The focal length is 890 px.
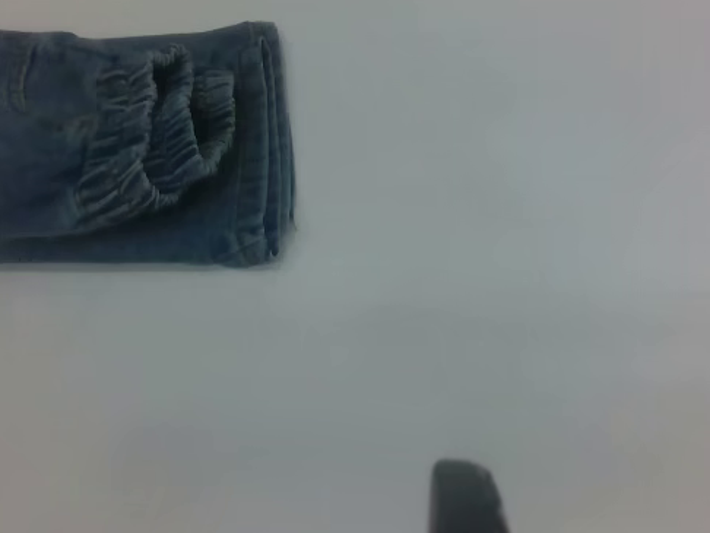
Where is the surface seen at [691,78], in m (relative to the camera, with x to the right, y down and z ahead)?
(0.204, -0.114, 0.555)

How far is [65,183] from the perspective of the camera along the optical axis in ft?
1.70

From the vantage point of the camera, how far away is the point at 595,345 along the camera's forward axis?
456mm

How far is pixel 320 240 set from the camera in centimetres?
51.3

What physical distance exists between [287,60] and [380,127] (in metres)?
0.09

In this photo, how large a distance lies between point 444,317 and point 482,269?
0.122 feet

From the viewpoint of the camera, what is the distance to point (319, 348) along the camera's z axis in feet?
1.54

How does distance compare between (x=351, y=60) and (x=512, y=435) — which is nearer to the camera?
(x=512, y=435)

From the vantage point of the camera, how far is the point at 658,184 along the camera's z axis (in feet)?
1.68

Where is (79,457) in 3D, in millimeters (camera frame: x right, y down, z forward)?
(-141, 98, 452)

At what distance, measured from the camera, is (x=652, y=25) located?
1.921 feet

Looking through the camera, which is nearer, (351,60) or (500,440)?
(500,440)

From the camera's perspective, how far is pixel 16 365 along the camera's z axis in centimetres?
49.0

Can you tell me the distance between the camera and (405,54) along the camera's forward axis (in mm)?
595

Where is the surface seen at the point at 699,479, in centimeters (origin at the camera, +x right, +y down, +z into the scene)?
(15.6, 9.7, 41.2)

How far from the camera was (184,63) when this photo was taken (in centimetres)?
55.8

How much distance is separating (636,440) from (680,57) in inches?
10.36

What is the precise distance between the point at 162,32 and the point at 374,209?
23.2 centimetres

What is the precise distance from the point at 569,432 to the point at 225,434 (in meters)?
0.17

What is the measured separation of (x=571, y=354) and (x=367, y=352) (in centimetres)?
10.4
